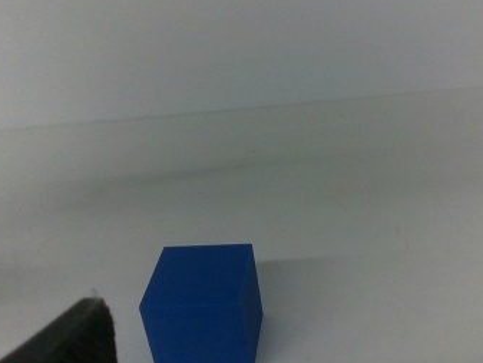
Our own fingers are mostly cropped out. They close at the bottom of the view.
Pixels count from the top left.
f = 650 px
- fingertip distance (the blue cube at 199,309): 194 mm
